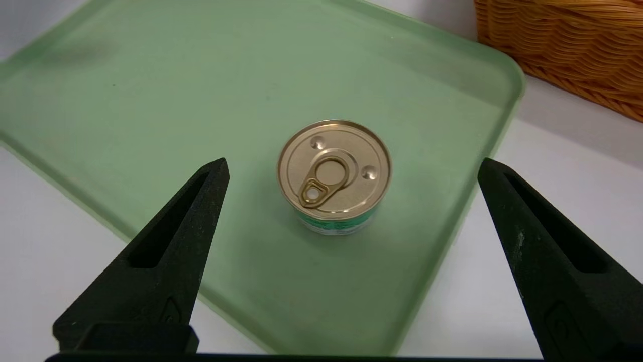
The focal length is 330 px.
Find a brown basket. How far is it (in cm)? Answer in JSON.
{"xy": [572, 39], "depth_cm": 20.5}
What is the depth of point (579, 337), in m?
0.07
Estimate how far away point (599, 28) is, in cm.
18.5
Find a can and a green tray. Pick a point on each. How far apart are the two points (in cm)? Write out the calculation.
Can: pixel (333, 166), depth: about 19.0 cm
Green tray: pixel (166, 84), depth: about 27.0 cm
Offset across the image: about 15.5 cm
Depth offset = 27.0 - 19.0 = 8.0 cm
Total distance = sqrt(offset across the image^2 + depth offset^2) = sqrt(15.5^2 + 8.0^2) = 17.4 cm
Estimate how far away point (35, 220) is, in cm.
22.3
